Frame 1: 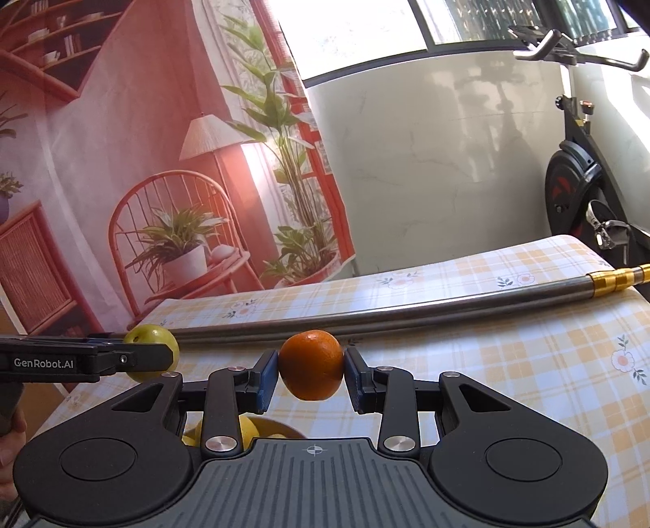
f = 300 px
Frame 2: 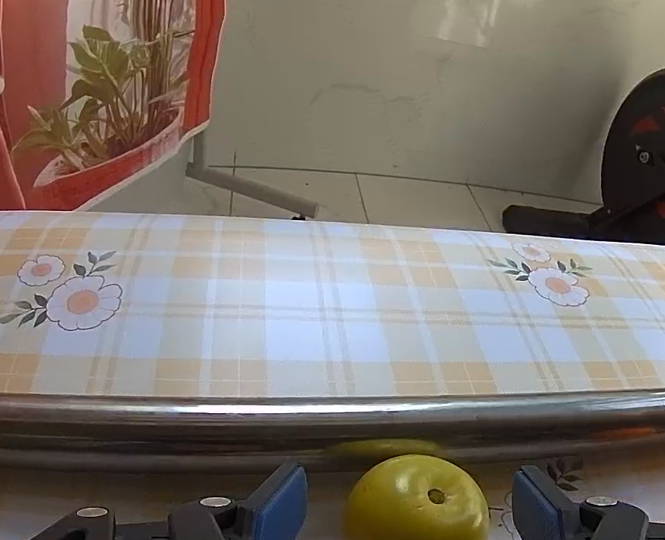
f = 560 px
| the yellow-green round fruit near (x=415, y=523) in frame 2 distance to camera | 15.1 cm |
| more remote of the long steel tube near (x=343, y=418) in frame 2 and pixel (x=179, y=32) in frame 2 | Pixel (x=179, y=32) in frame 2 |
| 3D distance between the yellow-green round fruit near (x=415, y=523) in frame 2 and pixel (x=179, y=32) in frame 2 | 91.6 cm |
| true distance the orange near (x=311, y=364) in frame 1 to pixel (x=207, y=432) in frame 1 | 7.3 cm |
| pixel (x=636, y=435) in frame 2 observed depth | 21.3 cm |
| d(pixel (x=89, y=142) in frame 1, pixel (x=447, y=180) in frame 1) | 137.9 cm |
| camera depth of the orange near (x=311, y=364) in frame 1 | 13.1 cm |
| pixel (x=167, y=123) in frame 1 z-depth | 73.2 cm |
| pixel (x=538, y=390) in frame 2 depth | 25.2 cm |
